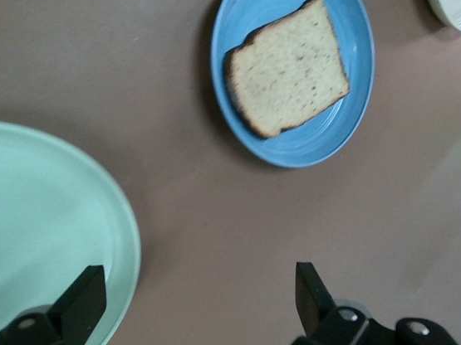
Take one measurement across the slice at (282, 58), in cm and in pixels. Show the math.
Real size: about 10.1 cm
Edge pixels: (264, 27), (315, 115)
Apparent size = sqrt((315 - 264)^2 + (115 - 27)^2) = 102 px
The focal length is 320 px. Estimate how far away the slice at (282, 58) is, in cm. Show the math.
Distance from the camera = focal length * real size / apparent size = 320 * 10.1 / 102 = 31.7 cm
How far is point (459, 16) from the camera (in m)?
0.452
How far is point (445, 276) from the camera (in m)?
0.536
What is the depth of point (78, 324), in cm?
12.2
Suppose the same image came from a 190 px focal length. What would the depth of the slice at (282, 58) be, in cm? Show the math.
Distance from the camera = focal length * real size / apparent size = 190 * 10.1 / 102 = 18.8 cm
